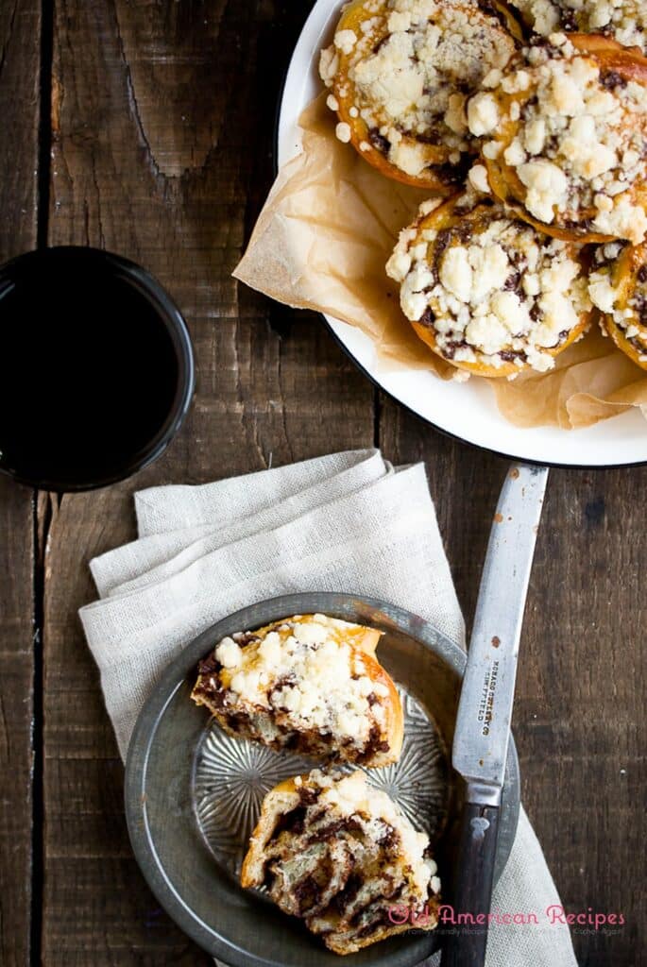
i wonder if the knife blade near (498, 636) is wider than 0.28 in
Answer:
Yes.
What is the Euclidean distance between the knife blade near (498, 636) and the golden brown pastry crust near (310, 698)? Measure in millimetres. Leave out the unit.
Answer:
76
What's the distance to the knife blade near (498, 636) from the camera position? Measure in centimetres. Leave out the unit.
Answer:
57
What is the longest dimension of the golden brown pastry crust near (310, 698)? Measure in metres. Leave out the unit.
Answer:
0.08
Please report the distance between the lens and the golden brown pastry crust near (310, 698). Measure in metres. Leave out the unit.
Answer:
0.56
